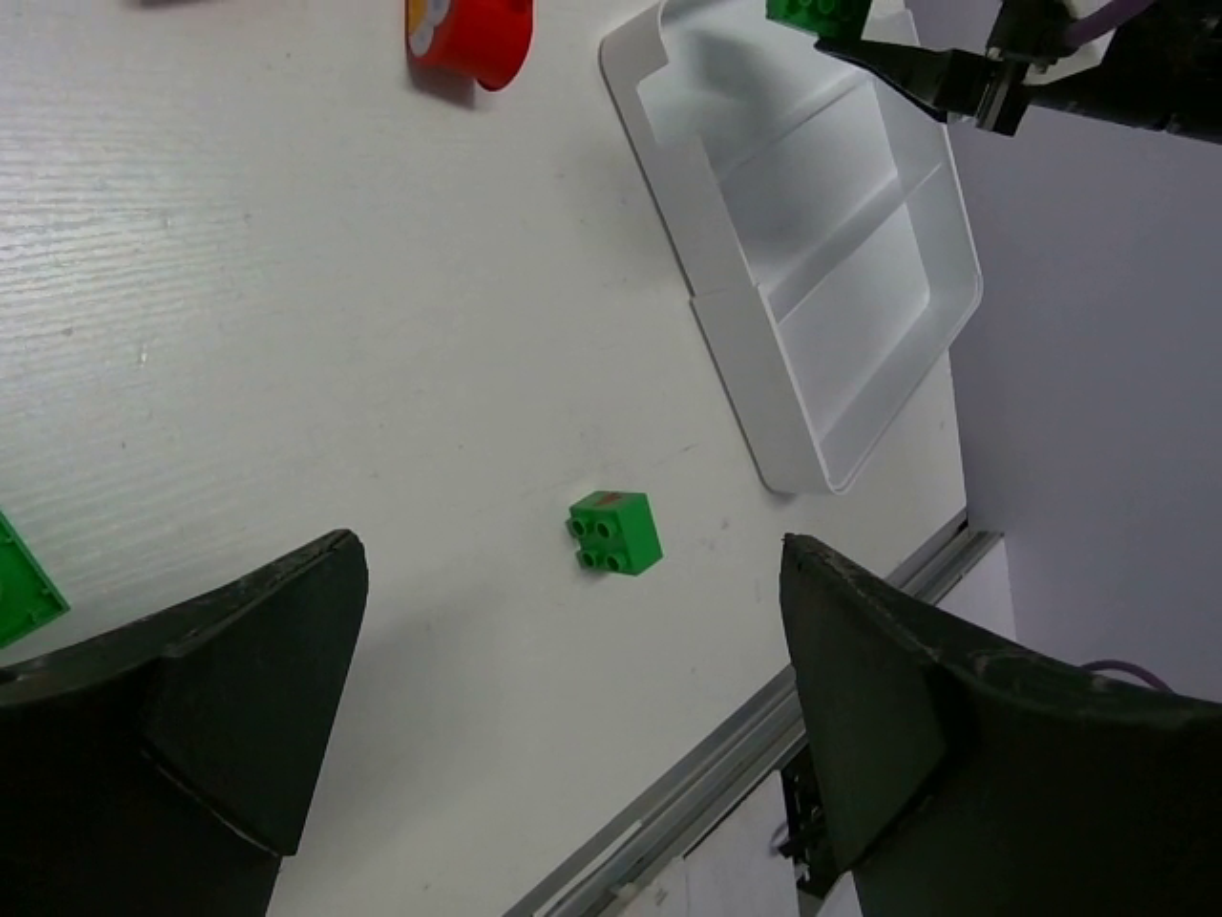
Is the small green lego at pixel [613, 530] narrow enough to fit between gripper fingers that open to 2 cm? no
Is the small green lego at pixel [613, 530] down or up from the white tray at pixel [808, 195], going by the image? down
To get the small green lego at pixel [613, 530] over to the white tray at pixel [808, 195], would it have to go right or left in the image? right
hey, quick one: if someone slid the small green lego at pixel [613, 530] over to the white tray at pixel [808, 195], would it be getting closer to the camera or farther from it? farther
